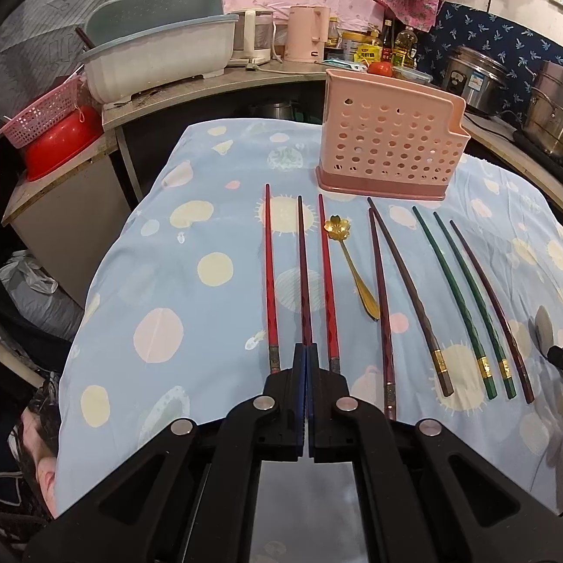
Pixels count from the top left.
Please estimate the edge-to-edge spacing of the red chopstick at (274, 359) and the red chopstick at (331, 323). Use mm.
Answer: 37 millimeters
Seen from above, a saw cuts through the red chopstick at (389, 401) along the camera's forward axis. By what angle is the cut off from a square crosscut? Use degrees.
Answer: 88 deg
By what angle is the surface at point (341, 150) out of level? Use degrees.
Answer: 88 deg
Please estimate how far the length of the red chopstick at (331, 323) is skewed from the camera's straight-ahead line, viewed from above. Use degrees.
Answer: 1 deg
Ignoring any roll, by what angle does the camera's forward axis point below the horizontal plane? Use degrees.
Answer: 54 deg
